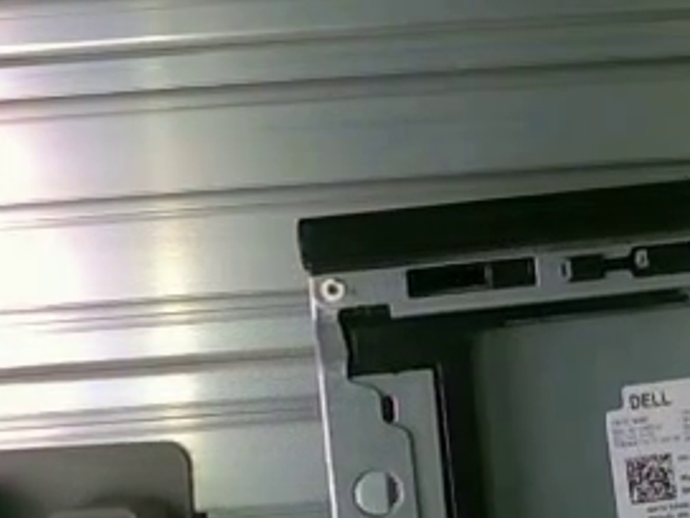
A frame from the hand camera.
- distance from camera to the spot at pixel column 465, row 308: 20.5 cm.
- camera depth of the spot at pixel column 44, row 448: 36.7 cm.
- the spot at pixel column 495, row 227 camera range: 20.6 cm.
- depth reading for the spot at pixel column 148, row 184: 38.2 cm.
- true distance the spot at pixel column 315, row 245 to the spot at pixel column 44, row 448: 20.5 cm.
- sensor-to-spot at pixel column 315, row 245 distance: 20.5 cm.
